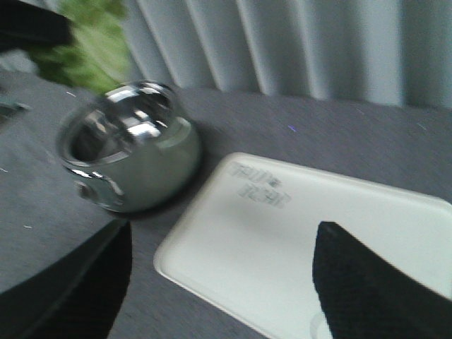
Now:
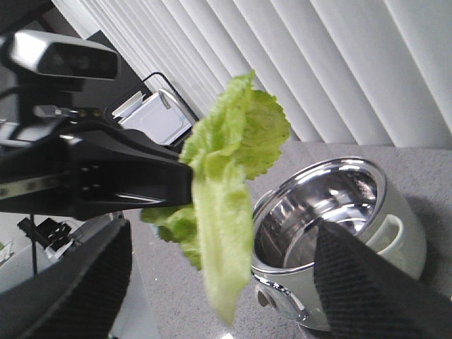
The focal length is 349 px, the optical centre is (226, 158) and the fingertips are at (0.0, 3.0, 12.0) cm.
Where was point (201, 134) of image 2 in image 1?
[75, 3]
